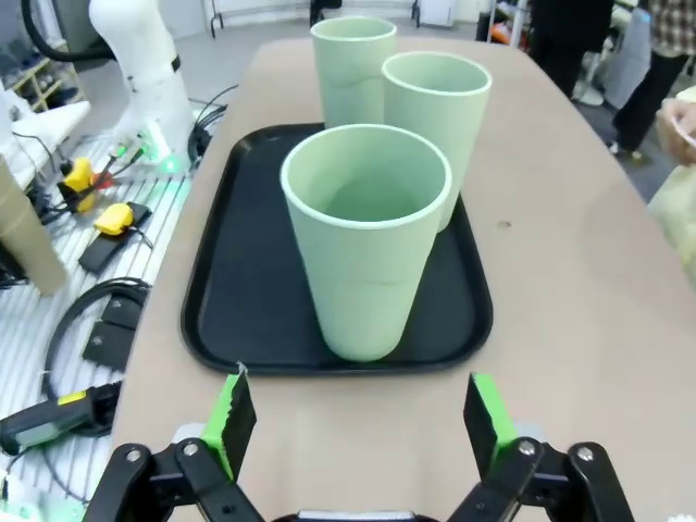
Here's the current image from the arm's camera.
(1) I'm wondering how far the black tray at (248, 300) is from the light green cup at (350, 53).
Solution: 0.245 metres
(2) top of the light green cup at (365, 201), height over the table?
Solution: 0.161 metres
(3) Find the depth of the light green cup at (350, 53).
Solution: 0.329 metres
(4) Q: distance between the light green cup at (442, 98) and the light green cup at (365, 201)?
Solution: 0.090 metres
